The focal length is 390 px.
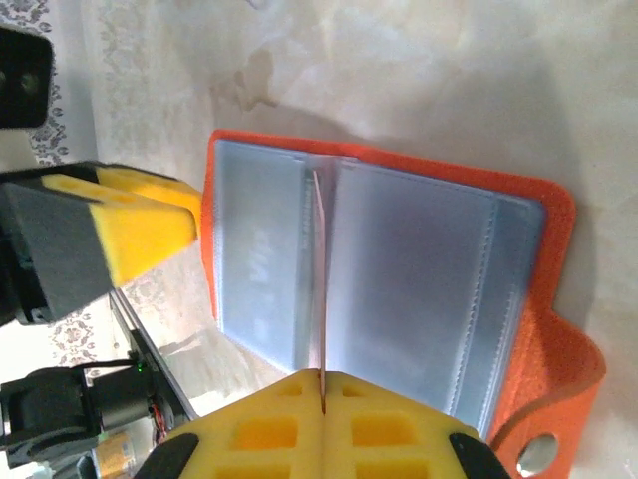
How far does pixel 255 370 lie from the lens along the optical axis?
23.7 centimetres

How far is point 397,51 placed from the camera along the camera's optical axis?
11.8cm

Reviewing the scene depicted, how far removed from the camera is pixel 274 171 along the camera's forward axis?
0.470 ft

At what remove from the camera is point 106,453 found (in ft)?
2.073

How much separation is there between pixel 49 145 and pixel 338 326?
0.666m

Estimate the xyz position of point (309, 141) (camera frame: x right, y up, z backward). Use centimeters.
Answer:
(-0.4, 3.8, -14.5)

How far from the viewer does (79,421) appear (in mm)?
397

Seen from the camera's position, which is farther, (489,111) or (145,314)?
(145,314)

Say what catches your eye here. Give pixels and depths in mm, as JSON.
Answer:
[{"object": "card", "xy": [320, 269], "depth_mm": 140}]

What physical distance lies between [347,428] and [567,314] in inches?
2.35

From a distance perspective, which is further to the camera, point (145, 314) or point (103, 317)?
point (103, 317)

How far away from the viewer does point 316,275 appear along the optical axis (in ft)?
0.466

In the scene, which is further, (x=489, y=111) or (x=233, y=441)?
(x=489, y=111)

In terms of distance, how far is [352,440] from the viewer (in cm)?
6.4

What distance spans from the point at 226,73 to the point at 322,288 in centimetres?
13.9

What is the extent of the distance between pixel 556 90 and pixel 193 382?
0.350 m

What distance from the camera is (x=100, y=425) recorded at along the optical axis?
16.55 inches

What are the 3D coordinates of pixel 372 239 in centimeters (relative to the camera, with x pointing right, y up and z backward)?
(1.7, 0.1, -12.4)
